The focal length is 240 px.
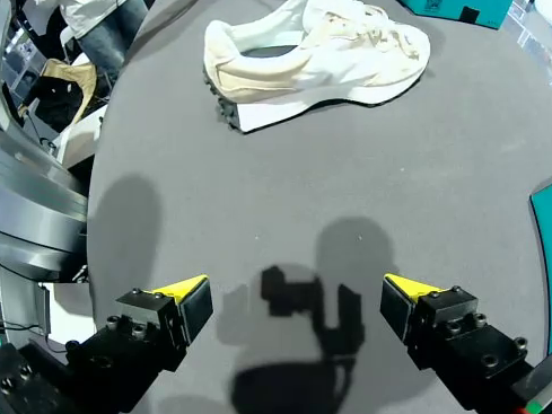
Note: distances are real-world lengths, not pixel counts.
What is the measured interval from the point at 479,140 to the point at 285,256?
284 millimetres

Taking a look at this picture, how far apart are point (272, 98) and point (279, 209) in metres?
0.12

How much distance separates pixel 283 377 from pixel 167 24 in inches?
26.33

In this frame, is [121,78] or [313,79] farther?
[121,78]

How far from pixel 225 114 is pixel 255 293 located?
200 mm

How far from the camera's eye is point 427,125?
0.23m

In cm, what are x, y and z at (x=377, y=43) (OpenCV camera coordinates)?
(10.5, -17.5, 19.5)

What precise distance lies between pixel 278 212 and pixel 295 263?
0.05m

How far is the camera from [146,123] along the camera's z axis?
0.30 metres

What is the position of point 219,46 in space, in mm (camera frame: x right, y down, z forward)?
(-54, -141, 175)

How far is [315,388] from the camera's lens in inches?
7.13

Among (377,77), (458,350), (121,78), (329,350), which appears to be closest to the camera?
(458,350)

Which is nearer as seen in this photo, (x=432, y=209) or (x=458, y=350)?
(x=458, y=350)

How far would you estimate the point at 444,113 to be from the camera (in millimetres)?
235

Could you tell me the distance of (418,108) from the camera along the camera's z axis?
242 mm

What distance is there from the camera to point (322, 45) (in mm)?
180

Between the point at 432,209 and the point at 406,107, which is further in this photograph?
the point at 406,107

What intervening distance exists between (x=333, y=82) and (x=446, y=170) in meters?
0.16

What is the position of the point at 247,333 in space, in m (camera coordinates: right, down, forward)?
(-0.029, 0.122, 0.207)

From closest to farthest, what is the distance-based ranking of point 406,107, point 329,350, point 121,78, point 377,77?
point 329,350 < point 377,77 < point 406,107 < point 121,78

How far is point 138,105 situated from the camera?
31.6 cm

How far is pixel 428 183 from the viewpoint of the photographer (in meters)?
0.22

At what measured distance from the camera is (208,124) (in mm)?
278
